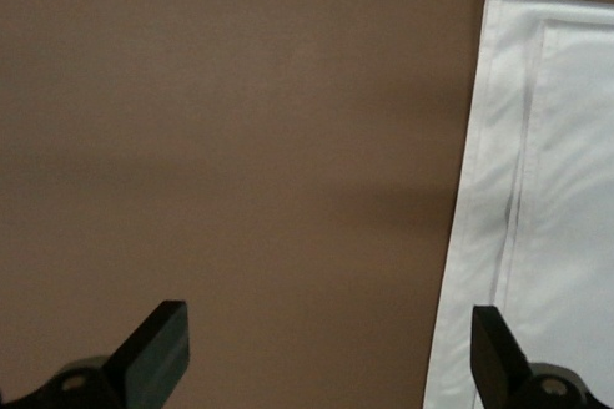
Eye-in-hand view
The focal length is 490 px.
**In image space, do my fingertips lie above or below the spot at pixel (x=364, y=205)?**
In the 2D image, the fingertips are below the spot at pixel (x=364, y=205).

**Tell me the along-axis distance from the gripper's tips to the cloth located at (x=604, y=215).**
Roughly 21.5 centimeters.

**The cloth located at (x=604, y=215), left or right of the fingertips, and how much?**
Close to 20.2 centimeters right.

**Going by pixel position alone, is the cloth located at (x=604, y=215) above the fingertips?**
Yes.

